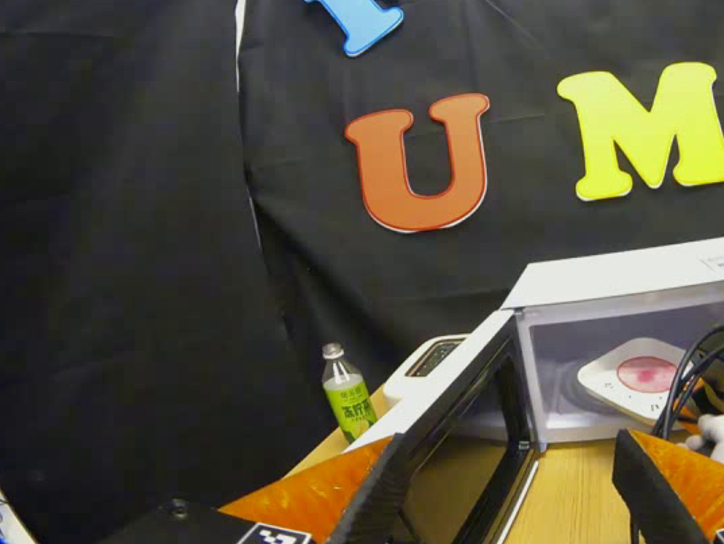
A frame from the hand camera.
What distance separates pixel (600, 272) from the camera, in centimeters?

49.7 centimeters

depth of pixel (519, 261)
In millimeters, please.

768 millimeters

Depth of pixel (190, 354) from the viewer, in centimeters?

84.2 centimeters

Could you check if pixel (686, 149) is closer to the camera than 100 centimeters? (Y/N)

Y

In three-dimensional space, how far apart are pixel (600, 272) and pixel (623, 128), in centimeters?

37.5 centimeters

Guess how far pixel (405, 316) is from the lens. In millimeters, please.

879 millimeters

